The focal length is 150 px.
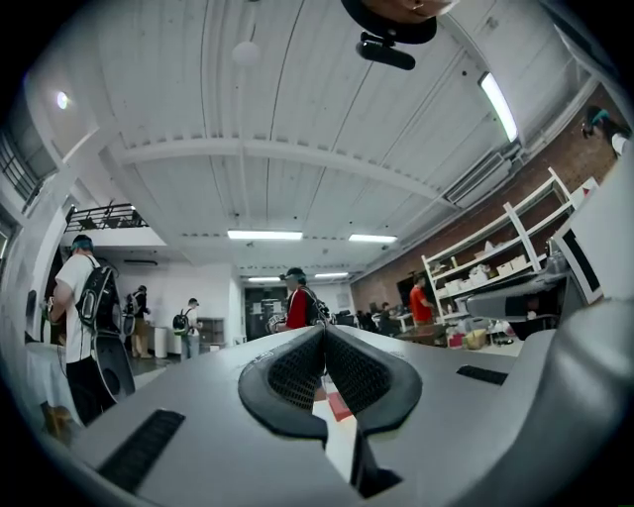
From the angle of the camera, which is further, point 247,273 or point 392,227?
point 247,273

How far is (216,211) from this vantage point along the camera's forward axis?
228.5 cm

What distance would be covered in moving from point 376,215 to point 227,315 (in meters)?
4.50

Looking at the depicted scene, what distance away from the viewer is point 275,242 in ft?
11.80

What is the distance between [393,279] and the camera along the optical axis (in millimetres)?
4964

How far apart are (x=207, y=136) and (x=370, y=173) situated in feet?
6.88

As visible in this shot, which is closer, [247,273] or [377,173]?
[377,173]

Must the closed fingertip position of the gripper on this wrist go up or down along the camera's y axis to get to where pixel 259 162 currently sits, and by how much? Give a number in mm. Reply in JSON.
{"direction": "up", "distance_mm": 1225}

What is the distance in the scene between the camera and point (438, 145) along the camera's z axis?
1584 millimetres

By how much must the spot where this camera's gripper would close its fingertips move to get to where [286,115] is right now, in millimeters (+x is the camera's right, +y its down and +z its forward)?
(-374, -1505, 1118)

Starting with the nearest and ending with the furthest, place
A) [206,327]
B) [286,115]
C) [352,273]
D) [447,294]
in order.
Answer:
1. [286,115]
2. [447,294]
3. [206,327]
4. [352,273]

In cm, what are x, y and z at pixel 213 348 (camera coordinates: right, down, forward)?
(-249.0, 219.7, 267.0)

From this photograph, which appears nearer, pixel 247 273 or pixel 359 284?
pixel 247 273

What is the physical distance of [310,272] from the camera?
5499 mm

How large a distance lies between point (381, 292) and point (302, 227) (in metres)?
4.12

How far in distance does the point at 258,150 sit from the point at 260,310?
202.61 inches

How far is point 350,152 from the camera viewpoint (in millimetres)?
1746

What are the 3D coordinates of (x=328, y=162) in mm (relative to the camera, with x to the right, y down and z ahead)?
(82, -1097, 1662)

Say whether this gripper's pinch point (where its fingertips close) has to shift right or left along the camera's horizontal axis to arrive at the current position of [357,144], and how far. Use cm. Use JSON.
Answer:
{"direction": "right", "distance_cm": 44.1}

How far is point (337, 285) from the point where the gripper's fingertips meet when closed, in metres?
6.13

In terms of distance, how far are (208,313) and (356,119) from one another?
16.484ft

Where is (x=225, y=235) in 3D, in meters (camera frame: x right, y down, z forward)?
(-2.091, -0.388, 2.927)

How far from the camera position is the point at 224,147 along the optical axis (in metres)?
1.21

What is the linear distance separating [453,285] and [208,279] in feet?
19.79

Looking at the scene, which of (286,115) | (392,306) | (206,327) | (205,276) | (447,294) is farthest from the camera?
(392,306)

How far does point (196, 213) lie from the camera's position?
2196 millimetres

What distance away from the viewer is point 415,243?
418.0cm
